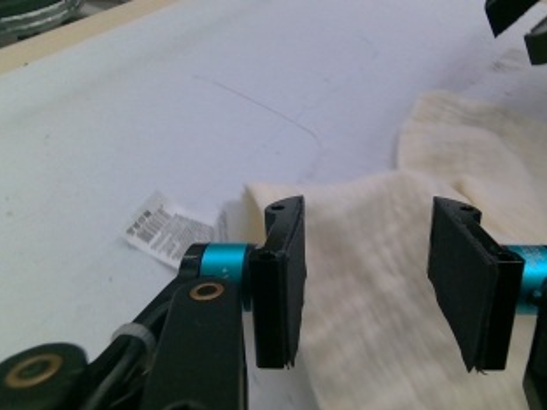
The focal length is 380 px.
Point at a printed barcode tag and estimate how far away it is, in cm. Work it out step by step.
Pixel: (162, 232)
Opposite edges: (155, 257), (183, 213)
Size in pixels = √((183 − 155)² + (257 − 213)²) = 52 px
Physical size ≈ 2.8 cm
Depth = focal length × physical size ÷ size in pixels = 380 × 2.8 ÷ 52 = 20.5 cm
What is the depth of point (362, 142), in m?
0.252
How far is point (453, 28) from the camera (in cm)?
38.3
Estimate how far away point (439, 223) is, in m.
0.107
